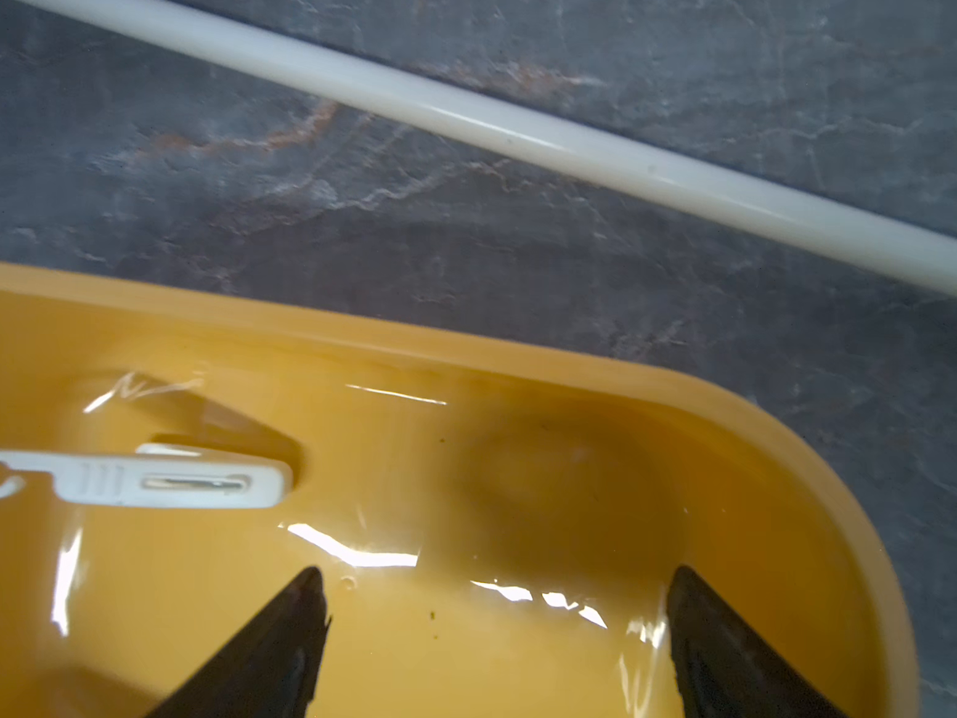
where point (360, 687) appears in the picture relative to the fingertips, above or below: below
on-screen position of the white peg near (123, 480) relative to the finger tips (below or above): above
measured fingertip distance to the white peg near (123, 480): 0.13 metres
